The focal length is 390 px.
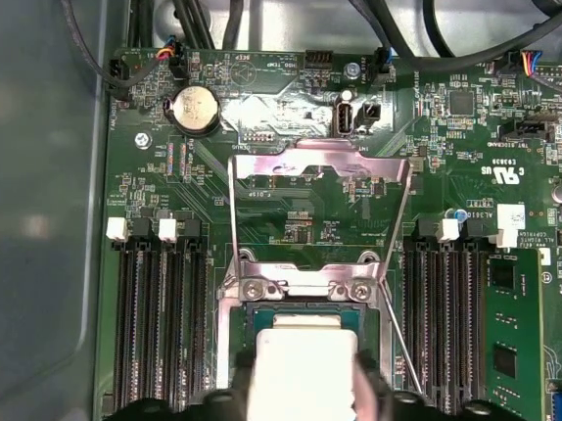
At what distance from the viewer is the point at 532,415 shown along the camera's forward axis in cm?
14.2

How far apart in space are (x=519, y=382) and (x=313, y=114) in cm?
13.7

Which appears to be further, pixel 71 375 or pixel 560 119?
pixel 560 119

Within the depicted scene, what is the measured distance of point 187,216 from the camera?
0.172 m

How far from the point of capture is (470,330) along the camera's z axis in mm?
167

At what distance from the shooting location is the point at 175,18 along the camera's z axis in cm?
19.5

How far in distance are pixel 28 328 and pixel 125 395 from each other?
0.192 feet

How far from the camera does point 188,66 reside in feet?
0.585

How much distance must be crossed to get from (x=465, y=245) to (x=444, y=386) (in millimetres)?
62

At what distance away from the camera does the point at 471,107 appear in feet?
0.589

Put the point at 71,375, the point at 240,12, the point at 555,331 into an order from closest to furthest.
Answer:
the point at 71,375
the point at 555,331
the point at 240,12

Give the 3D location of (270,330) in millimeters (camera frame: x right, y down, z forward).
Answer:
(-4, 49, 161)

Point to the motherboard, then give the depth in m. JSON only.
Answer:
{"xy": [295, 224], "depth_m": 0.174}

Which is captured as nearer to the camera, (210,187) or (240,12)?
(210,187)

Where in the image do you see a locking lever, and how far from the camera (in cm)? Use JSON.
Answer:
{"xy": [404, 352], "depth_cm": 15.1}

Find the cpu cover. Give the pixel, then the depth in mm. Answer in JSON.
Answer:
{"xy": [313, 162], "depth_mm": 170}

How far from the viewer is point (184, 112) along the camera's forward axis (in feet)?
0.559

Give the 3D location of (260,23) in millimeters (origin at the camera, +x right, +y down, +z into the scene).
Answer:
(-10, -95, 196)

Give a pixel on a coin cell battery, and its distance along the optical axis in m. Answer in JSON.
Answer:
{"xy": [194, 110], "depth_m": 0.170}

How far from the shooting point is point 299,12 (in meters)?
0.196

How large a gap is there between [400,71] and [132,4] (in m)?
0.138
